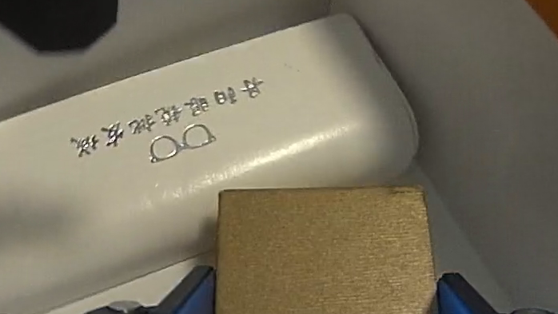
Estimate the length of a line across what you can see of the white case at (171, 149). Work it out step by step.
Real span: about 6.3 cm
Endpoints: (144, 74), (208, 249)
Span in the image = sqrt((208 - 144)^2 + (249 - 74)^2) = 186 px
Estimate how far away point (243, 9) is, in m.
0.212
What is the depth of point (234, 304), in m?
0.137
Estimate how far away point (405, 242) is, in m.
0.146
